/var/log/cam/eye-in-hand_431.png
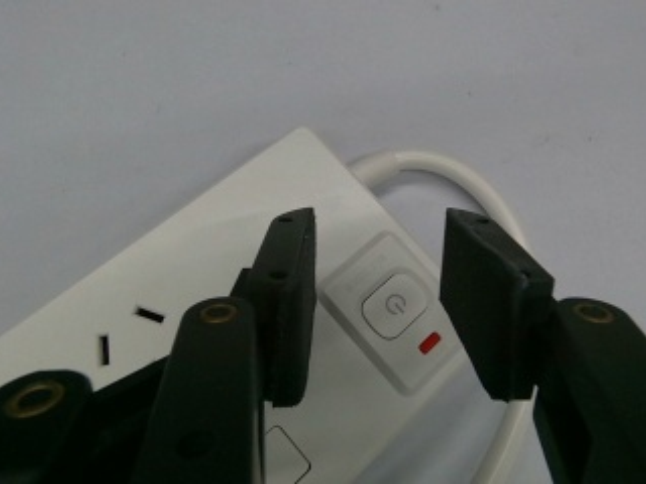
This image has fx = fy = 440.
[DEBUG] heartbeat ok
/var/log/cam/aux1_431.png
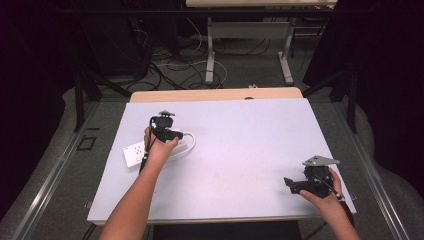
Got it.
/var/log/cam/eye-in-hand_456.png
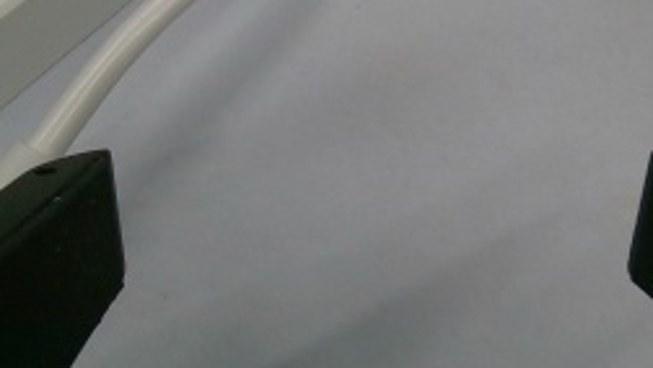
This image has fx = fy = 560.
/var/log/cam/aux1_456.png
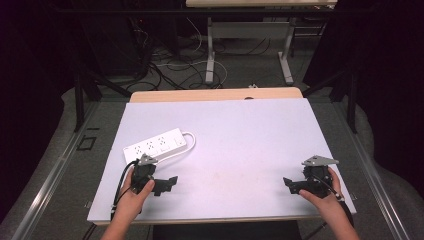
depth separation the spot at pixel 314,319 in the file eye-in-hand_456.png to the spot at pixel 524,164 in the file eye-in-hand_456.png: 2 cm
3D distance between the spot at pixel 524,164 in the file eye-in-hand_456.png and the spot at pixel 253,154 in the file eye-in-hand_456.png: 7 cm
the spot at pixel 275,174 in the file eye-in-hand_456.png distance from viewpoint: 14 cm
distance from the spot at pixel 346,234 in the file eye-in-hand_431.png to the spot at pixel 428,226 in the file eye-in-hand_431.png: 4 cm
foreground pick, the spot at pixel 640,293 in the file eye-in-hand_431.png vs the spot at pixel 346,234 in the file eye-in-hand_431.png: the spot at pixel 346,234 in the file eye-in-hand_431.png
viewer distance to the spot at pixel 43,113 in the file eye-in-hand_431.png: 16 cm
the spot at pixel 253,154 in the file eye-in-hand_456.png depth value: 14 cm
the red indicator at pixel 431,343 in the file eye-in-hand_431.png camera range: 12 cm
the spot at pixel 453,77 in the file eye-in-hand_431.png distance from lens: 17 cm
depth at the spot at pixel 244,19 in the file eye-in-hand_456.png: 16 cm
